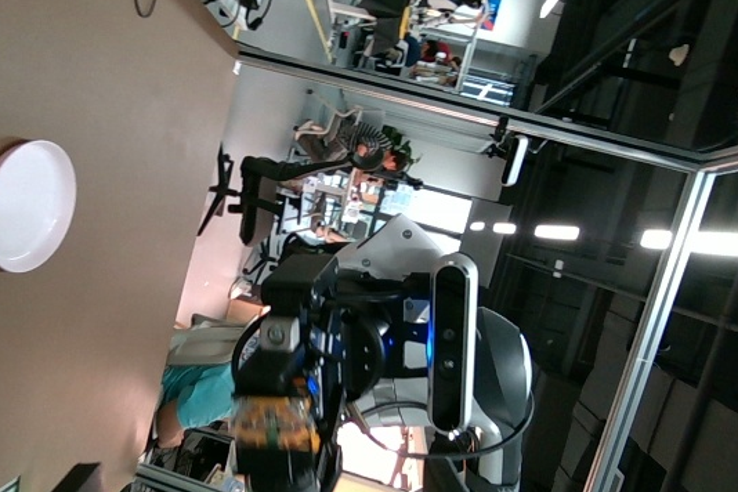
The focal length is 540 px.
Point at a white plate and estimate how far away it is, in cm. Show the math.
Location: (28, 191)
Edge pixels: (26, 143), (26, 271)
Span in pixels = 271 - 143 = 128 px
Actual span ≈ 18.1 cm
Distance = focal length · actual span / span in pixels = 540 · 18.1 / 128 = 76.4 cm
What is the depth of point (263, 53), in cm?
132.4
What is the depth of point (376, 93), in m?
1.307
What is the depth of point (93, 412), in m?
1.127
